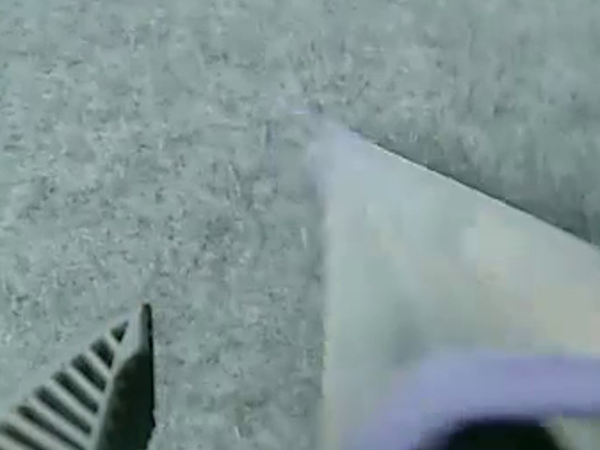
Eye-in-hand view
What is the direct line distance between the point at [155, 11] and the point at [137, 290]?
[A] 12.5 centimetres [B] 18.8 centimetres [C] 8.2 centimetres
[A] 12.5 centimetres
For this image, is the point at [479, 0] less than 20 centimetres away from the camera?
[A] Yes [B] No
[B] No
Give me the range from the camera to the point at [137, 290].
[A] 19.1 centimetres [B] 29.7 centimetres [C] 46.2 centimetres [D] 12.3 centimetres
[B] 29.7 centimetres
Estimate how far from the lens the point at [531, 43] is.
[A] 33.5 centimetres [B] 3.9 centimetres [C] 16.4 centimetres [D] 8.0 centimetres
[A] 33.5 centimetres
